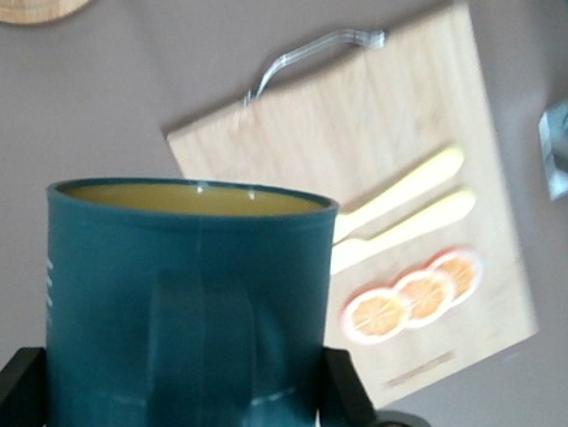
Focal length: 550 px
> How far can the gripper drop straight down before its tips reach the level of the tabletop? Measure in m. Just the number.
0.259
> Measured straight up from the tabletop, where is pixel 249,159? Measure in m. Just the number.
0.016
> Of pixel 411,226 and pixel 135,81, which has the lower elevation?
pixel 135,81
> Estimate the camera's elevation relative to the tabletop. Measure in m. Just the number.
0.391
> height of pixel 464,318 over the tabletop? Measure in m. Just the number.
0.016
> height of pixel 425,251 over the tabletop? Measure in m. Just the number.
0.017
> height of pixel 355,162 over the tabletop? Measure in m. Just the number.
0.017
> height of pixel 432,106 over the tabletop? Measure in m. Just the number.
0.017
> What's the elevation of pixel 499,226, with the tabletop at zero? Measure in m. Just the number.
0.017
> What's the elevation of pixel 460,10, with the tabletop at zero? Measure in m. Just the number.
0.017
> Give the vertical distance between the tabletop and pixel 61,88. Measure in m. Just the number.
0.000
